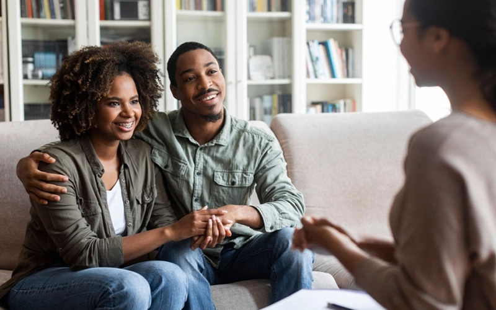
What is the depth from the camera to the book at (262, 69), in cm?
363.9
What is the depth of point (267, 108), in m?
3.664
